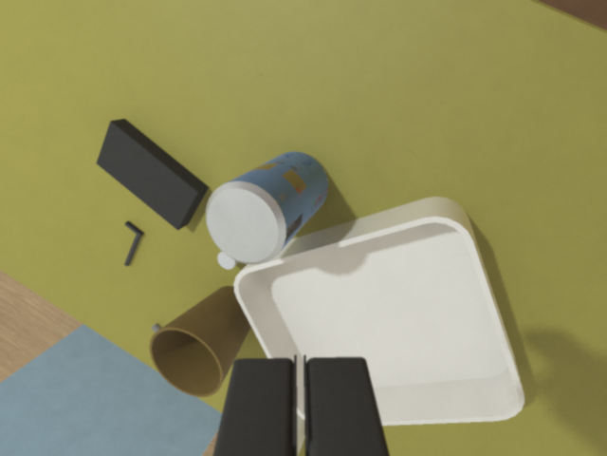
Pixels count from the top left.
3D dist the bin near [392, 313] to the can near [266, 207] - 8 inches
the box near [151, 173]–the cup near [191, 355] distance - 8 inches
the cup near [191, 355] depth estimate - 17 inches
